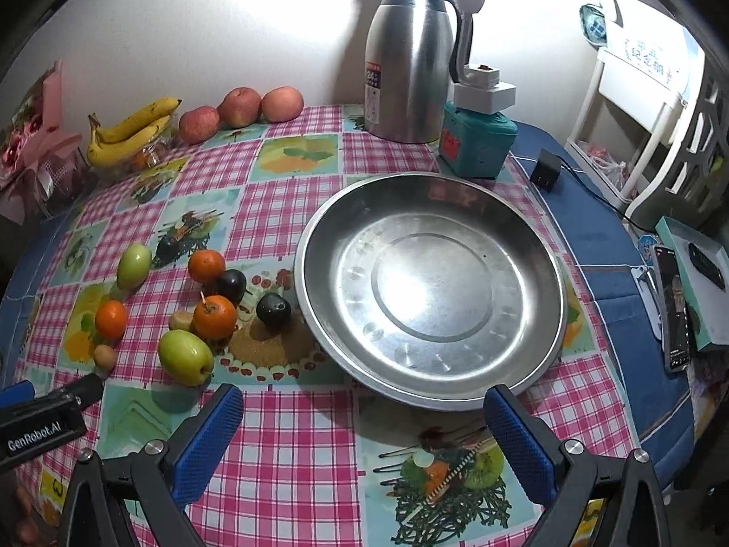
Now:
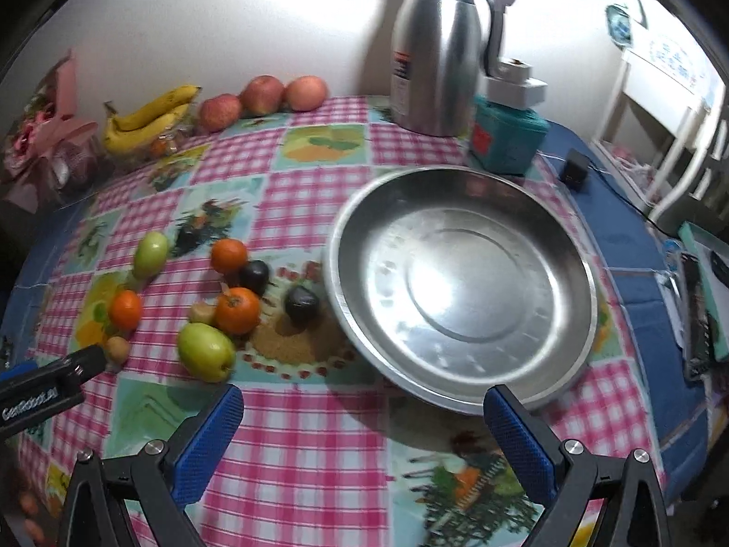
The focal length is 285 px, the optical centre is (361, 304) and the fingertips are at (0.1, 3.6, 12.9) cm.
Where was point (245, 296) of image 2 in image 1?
[222, 303]
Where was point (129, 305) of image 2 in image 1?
[114, 314]
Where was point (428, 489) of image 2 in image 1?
[398, 483]
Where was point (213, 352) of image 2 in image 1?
[193, 357]
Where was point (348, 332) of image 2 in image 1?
[318, 335]
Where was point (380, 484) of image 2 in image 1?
[352, 478]
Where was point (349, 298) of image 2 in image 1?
[319, 304]
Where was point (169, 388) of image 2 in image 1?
[154, 393]
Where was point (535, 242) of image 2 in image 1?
[502, 242]
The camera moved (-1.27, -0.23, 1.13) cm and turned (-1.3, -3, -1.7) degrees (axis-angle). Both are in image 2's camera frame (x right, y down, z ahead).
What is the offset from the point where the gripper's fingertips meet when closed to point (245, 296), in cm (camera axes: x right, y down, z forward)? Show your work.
In image 1: (222, 303)
Lens distortion: small
Without the rotation = (222, 303) rotated by (1.3, 3, 1.7) degrees = (240, 293)
Disparity in x = 240 - 245 = -5 px, too small to triangulate
Depth ≈ 19.9 cm
Right of the camera ≈ -8.6 cm
Down from the camera ≈ -0.6 cm
From the fingertips = (right, down, depth) - fingertips = (-8.6, -0.6, 19.9) - (0.1, 3.6, 12.9) = (-8.7, -4.2, 7.0) cm
If I closed now, would that point be between the fingertips? no
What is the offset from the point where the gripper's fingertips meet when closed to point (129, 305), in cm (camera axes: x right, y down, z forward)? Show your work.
In image 1: (114, 314)
Lens distortion: too large to triangulate
Depth ≈ 19.8 cm
Right of the camera ≈ -21.4 cm
Down from the camera ≈ 0.0 cm
From the fingertips = (right, down, depth) - fingertips = (-21.4, 0.0, 19.8) - (0.1, 3.6, 12.9) = (-21.5, -3.6, 6.9) cm
If I closed now, would that point be between the fingertips? no
